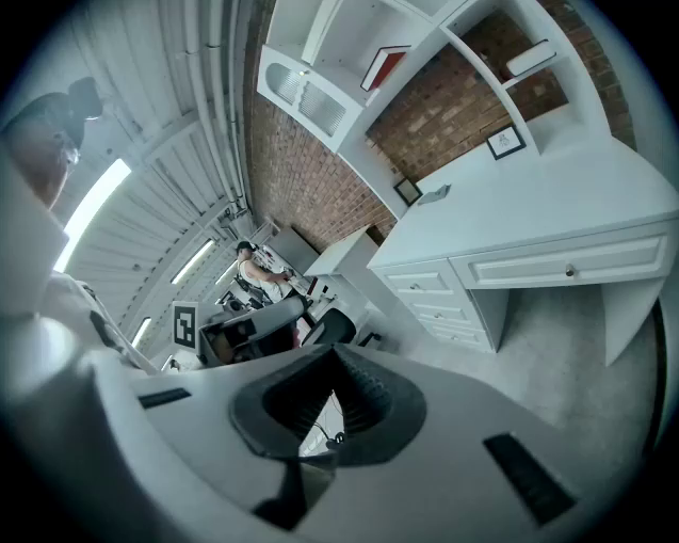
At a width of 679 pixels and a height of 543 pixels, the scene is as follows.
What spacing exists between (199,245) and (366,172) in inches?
157.81

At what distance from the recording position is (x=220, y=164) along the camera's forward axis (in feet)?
4.761

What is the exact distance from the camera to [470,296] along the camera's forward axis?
45.9cm

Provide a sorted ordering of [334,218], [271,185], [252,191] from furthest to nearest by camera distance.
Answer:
[252,191] → [271,185] → [334,218]

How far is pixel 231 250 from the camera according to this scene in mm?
4015

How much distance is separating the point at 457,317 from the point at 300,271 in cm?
230.5

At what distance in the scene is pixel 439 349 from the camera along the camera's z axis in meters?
0.880

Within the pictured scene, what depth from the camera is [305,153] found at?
3.996 feet

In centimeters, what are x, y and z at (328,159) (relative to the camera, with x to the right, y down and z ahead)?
(-8.4, -90.8, 115.1)

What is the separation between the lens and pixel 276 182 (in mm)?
1868

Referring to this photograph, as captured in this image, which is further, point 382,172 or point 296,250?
point 296,250

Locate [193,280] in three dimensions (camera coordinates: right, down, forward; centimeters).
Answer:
(-385.1, 24.6, 339.4)

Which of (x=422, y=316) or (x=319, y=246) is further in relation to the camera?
(x=319, y=246)

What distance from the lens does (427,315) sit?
0.745m

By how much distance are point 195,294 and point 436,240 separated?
17.467 feet

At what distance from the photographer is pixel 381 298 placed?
4.701ft

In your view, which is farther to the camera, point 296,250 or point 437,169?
point 296,250

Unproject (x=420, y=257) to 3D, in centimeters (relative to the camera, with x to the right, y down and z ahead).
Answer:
(25.7, -4.3, 48.1)

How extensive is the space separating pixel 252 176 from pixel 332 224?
62.26 inches

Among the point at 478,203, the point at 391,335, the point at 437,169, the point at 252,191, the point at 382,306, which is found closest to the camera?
the point at 478,203

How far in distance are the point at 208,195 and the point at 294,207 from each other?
169.7cm

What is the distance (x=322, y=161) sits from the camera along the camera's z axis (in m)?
1.203

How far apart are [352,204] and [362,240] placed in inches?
14.01
